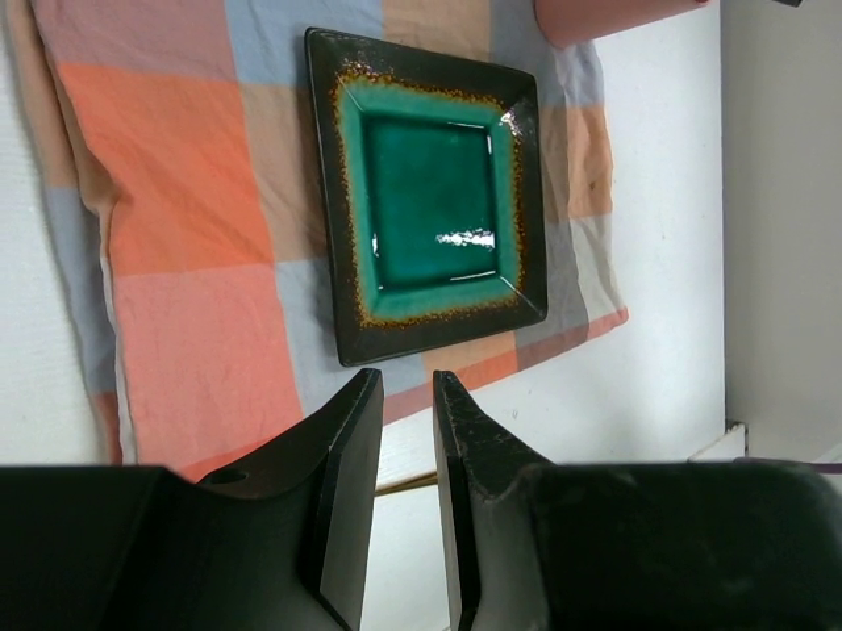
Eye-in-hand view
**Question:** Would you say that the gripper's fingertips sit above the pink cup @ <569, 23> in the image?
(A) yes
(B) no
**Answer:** (B)

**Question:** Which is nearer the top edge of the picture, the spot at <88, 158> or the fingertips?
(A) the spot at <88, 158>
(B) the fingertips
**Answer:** (A)

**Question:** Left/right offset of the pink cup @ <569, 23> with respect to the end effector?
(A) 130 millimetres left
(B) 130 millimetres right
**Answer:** (B)

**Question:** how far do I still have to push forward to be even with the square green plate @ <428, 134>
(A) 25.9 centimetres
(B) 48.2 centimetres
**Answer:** (A)

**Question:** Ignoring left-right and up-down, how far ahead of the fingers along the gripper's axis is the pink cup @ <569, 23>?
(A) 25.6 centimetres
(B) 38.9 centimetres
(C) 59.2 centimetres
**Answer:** (B)

